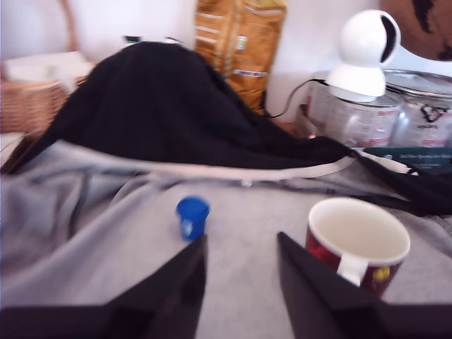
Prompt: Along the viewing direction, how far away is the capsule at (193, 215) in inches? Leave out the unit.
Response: 13.5

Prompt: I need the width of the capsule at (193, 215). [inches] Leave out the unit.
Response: 1.2

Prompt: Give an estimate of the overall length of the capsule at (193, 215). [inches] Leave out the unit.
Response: 2.0

